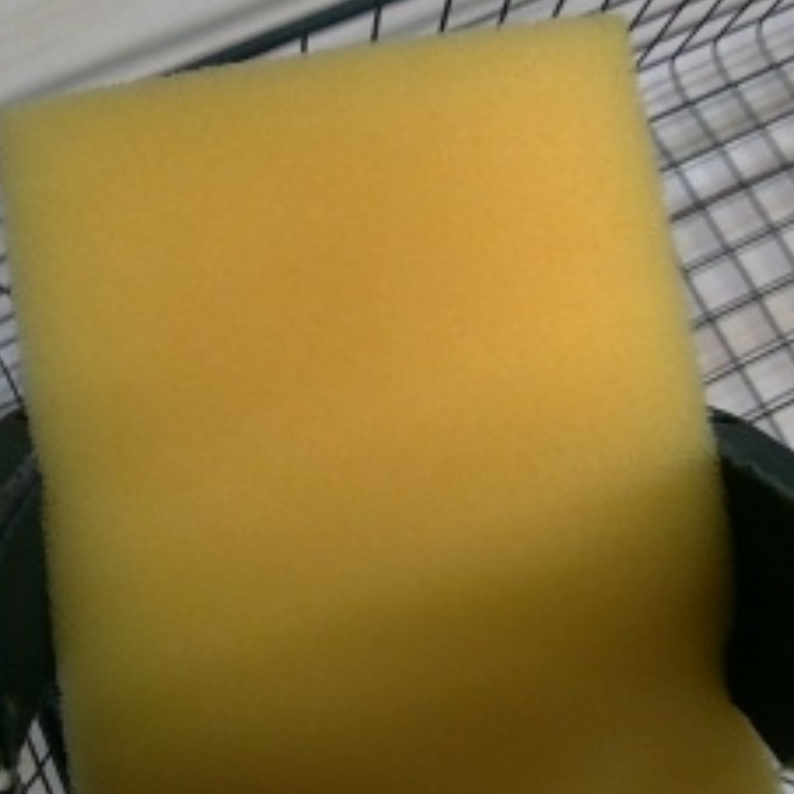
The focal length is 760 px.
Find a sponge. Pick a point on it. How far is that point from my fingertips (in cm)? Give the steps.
Where the fingertips would meet: at (366, 432), depth ≈ 11.2 cm
Sponge: at (362, 424), depth ≈ 7.7 cm
Forward = object depth − fingertip depth = 7.7 − 11.2 = -3.5 cm
Right of the fingertips ≈ -0.4 cm
Down from the fingertips ≈ -0.3 cm
Straight-line distance = √(forward² + right² + down²) = √((-3.5)² + (-0.4)² + (-0.3)²) = 3.5 cm
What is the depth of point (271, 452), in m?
0.076
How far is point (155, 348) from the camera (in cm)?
7.7
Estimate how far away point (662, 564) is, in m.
0.078
